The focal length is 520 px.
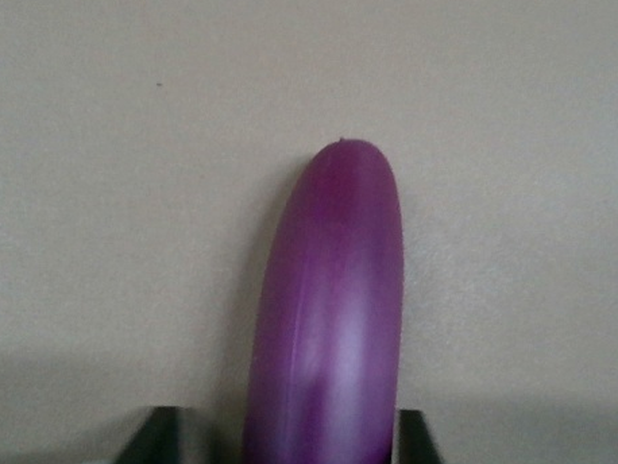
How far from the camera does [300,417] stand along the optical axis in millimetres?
118

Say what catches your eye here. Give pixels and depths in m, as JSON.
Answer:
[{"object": "eggplant", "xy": [325, 331], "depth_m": 0.123}]

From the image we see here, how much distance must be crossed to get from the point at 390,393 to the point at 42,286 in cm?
10.1

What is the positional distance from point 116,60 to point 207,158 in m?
0.041

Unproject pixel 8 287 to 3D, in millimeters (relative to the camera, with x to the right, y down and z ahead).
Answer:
(-84, 16, 147)

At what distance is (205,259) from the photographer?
159 millimetres

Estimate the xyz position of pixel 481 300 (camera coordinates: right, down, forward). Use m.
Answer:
(0.060, 0.024, 0.178)

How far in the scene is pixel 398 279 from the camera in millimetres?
140

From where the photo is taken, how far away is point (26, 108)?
6.16 inches

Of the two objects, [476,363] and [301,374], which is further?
[476,363]

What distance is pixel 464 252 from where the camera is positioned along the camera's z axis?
0.592ft

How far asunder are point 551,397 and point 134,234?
149 millimetres

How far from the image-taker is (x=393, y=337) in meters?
0.132

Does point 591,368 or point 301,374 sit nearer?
point 301,374

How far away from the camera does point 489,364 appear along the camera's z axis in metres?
0.174

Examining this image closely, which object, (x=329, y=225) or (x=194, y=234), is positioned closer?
(x=329, y=225)

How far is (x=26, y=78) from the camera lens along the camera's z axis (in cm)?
15.8

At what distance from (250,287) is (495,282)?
8.6cm
